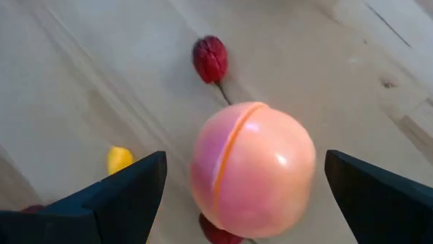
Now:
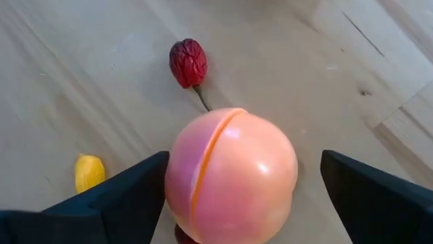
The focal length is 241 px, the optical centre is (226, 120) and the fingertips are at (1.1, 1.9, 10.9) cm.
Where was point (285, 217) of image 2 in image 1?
[303, 207]
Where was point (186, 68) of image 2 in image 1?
[208, 64]
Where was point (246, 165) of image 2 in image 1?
[266, 158]
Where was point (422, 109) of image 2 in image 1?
out of view
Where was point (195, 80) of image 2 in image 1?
[217, 75]
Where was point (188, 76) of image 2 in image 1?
[210, 72]
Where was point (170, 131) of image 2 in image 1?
[194, 124]
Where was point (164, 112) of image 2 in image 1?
[188, 105]
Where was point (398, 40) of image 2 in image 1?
[426, 30]
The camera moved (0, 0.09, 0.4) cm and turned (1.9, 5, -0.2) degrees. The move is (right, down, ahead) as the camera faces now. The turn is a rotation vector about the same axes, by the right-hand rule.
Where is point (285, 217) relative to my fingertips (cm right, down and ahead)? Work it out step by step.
In image 1: (303, 207)
Lens distortion: small
With the camera's turn undone = (303, 207) rotated by (-1.9, -5, 0.2) degrees = (281, 214)
Parallax in x = 281 - 285 = -4 px, too small to triangulate
Depth ≈ 8.9 cm
Right of the camera = (x - centre x) × depth / focal length = (285 - 226) × 8.9 / 241 = 2.2 cm
Down from the camera = (y - centre y) × depth / focal length = (217 - 120) × 8.9 / 241 = 3.6 cm
From the fingertips = (right, down, depth) - fingertips = (2.2, 3.6, 8.9) - (1.1, 1.9, 10.9) = (1.1, 1.7, -2.0) cm
Between the fingers? yes
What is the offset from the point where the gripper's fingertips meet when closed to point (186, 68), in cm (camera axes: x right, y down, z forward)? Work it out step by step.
In image 1: (208, 64)
Lens distortion: small
With the camera's turn undone = (208, 64) rotated by (-1.9, -5, 0.2) degrees = (187, 72)
Parallax in y = 72 - 68 = 4 px, too small to triangulate
Depth ≈ 10.6 cm
Right of the camera = (x - centre x) × depth / focal length = (186 - 226) × 10.6 / 241 = -1.8 cm
Down from the camera = (y - centre y) × depth / focal length = (68 - 120) × 10.6 / 241 = -2.3 cm
From the fingertips = (right, down, depth) - fingertips = (-1.8, -2.3, 10.6) - (1.1, 1.9, 10.9) = (-2.9, -4.2, -0.3) cm
Between the fingers? no
